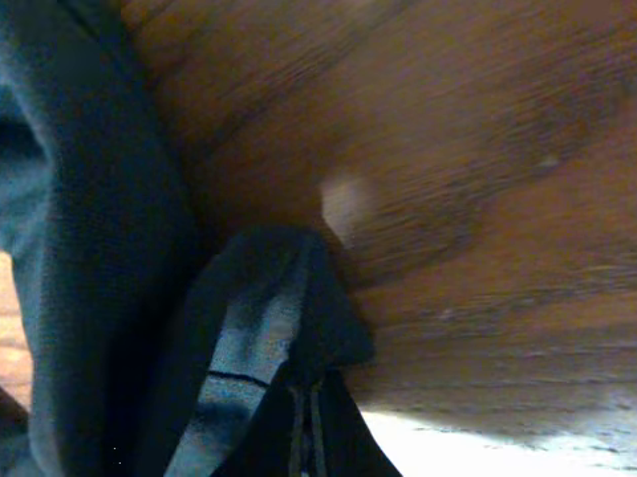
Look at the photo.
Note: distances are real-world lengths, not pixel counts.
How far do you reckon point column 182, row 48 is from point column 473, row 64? Around 5.5 centimetres
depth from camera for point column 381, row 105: Around 7.0 centimetres
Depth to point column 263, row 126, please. Around 8.1 centimetres
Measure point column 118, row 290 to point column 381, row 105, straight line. Around 6.3 centimetres
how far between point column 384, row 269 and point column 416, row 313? Around 1.0 centimetres
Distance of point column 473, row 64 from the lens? Around 6.2 centimetres
